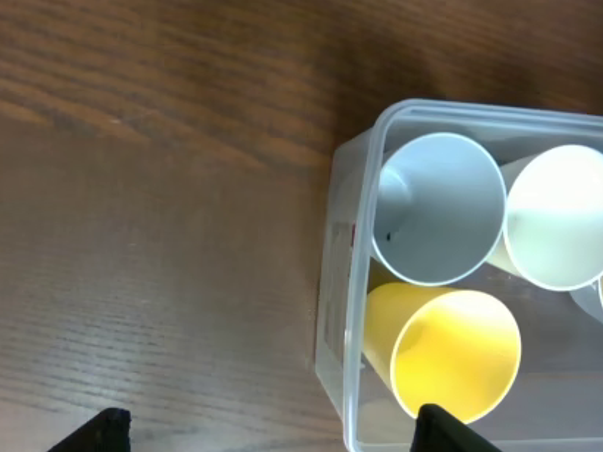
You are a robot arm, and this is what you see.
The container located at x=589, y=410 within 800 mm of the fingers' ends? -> Yes
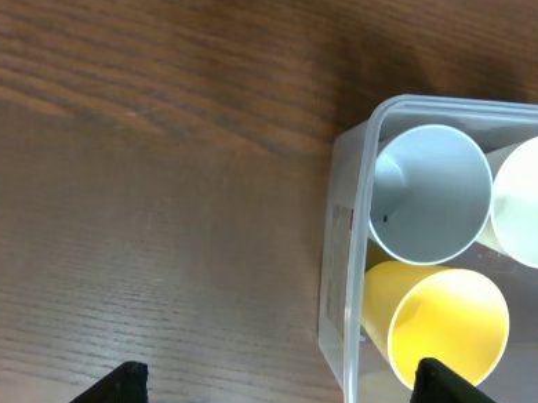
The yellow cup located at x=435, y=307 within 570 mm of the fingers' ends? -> Yes
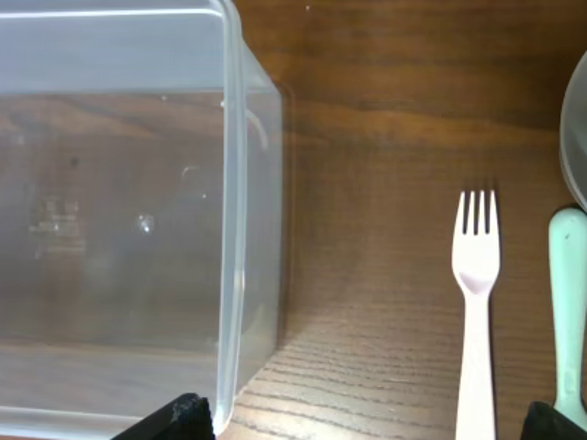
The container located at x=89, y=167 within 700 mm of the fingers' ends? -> Yes
